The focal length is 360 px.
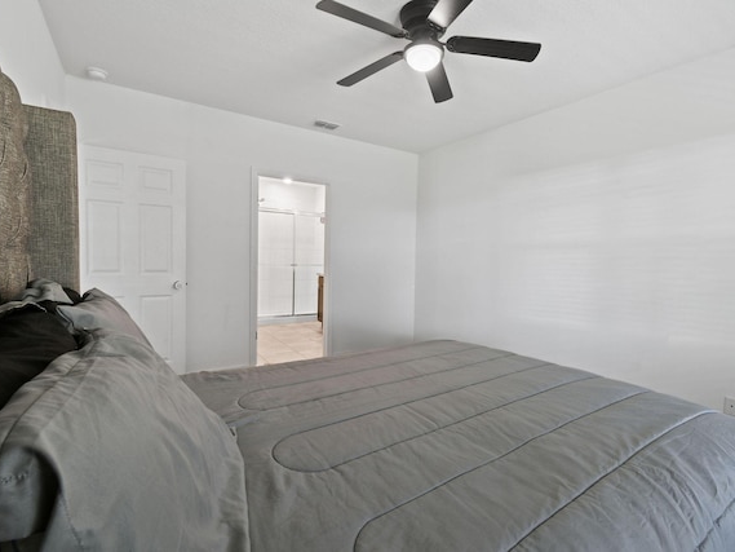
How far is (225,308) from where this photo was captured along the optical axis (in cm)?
352

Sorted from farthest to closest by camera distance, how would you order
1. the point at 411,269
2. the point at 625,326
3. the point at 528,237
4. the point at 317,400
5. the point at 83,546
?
the point at 411,269 > the point at 528,237 > the point at 625,326 > the point at 317,400 > the point at 83,546

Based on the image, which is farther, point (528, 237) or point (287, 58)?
point (528, 237)

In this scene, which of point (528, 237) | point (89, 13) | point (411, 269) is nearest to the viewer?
point (89, 13)

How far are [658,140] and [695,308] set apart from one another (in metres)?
1.19

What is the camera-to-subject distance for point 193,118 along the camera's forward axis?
10.8 feet

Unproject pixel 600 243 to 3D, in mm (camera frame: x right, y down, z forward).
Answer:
(1838, -255, 2736)

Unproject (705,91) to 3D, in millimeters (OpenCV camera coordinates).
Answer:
(2214, -1207, 2233)

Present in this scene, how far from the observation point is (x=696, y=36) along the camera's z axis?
6.75ft

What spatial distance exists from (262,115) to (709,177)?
11.7 ft

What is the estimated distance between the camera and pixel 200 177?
336 centimetres

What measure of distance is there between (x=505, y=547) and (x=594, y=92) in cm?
326

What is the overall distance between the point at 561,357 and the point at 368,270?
223 centimetres

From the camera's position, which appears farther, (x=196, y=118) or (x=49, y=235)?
(x=196, y=118)

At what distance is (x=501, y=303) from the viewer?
3.50m

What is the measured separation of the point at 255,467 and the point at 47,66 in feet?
9.05

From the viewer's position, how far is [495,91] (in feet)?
9.20

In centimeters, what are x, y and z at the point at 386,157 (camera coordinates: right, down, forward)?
(25, -146, 437)

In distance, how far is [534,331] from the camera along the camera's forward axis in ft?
10.5

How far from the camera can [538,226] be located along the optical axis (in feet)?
10.5

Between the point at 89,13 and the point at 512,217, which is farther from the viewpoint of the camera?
the point at 512,217

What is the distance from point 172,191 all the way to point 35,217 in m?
1.72

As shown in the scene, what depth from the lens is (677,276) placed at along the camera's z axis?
7.67 feet
